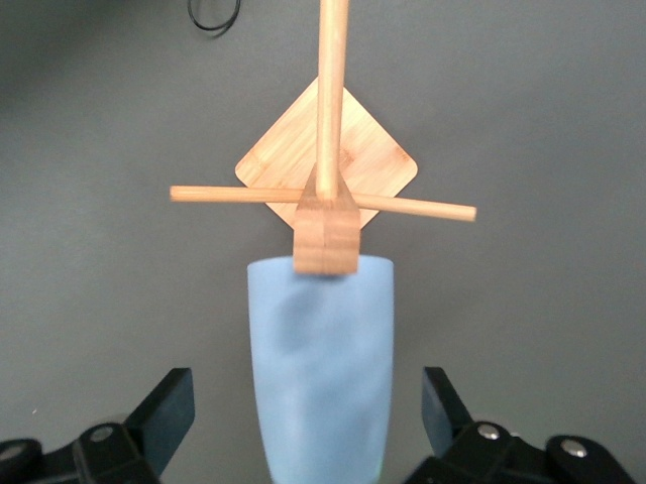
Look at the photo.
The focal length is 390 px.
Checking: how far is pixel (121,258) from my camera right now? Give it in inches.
about 19.6in
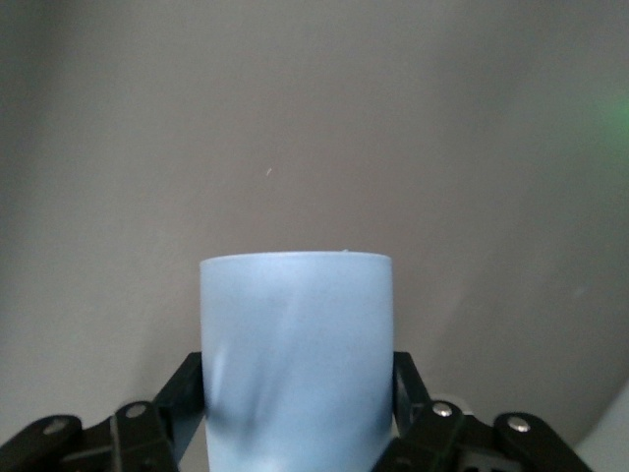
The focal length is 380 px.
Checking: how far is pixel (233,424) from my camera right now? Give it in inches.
about 4.7in
